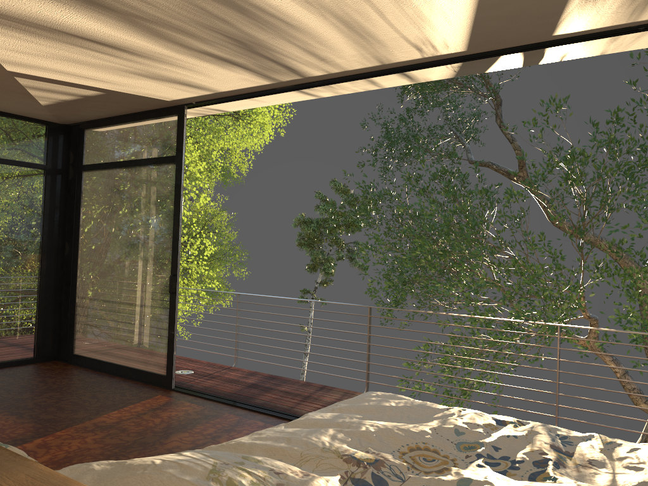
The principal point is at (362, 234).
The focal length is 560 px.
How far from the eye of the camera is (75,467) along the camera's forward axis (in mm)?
1421

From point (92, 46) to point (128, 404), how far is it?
2790 mm

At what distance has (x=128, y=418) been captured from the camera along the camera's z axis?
13.1 feet

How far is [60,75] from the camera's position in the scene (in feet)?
11.4

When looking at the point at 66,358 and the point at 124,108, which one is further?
the point at 66,358

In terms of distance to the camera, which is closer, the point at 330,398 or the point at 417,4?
the point at 417,4

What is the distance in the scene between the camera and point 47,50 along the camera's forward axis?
9.34 ft

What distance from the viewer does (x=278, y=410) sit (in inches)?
170

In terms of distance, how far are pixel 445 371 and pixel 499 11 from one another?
6.89m

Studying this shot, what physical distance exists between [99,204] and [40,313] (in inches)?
51.6

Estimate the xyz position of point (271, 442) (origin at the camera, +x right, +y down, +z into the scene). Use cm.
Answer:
(-30, 69, 185)

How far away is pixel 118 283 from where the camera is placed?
17.5ft

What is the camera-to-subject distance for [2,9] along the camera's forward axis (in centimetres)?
219

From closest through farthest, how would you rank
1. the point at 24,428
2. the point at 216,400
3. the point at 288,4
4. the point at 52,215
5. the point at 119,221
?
the point at 288,4, the point at 24,428, the point at 216,400, the point at 119,221, the point at 52,215

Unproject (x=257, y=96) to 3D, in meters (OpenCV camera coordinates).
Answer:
(-0.85, -1.12, 4.53)

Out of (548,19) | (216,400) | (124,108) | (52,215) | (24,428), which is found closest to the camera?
(548,19)

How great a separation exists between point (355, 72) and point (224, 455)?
2.84m

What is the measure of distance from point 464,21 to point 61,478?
2.56 m

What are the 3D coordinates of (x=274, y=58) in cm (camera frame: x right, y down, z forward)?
(-52, -103, 328)

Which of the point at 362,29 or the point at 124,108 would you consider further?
the point at 124,108

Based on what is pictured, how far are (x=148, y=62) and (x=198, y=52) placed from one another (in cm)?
40

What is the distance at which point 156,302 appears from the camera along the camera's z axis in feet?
16.4

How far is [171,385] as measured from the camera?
483 centimetres
